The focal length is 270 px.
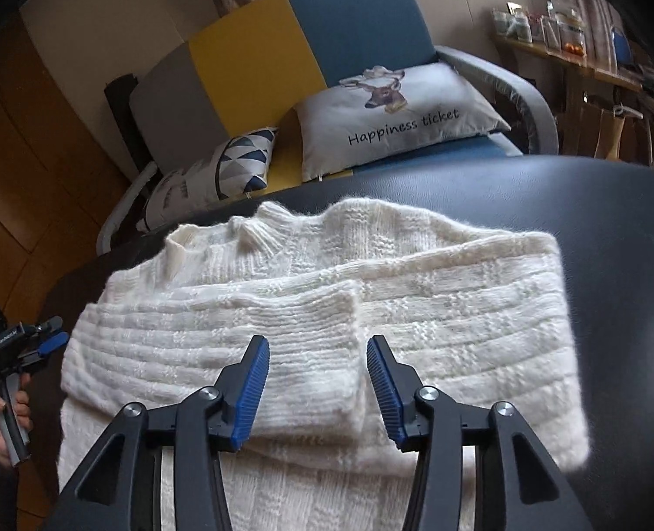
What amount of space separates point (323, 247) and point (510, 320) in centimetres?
12.4

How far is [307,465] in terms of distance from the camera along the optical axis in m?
0.102

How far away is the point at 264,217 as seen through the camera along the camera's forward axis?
0.719ft

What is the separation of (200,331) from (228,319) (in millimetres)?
25

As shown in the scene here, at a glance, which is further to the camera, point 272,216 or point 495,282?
point 272,216

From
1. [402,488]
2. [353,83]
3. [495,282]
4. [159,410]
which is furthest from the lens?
[353,83]

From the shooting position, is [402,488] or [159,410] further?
[402,488]

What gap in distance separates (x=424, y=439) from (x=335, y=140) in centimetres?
62.2

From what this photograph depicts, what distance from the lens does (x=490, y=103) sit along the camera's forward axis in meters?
0.490

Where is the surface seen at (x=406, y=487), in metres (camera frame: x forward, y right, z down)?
(0.084, 0.037, 0.098)

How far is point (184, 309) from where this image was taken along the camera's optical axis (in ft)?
0.589

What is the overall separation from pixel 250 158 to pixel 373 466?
71.4cm

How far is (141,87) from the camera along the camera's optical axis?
0.679 m

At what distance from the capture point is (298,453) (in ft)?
0.345

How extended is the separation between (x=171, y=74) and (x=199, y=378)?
3.389 feet

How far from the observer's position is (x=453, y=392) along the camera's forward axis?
9.6 centimetres

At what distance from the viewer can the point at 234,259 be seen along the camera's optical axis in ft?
0.672

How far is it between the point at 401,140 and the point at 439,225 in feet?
1.580

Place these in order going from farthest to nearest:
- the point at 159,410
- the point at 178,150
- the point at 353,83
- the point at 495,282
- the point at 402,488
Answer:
the point at 178,150 → the point at 353,83 → the point at 495,282 → the point at 402,488 → the point at 159,410

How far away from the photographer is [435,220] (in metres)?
0.159

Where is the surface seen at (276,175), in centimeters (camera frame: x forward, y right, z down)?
(69.7, -13.7, -25.0)

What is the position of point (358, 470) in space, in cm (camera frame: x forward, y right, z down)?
(9.4, 1.6, 9.3)

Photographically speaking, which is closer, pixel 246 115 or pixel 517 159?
pixel 517 159
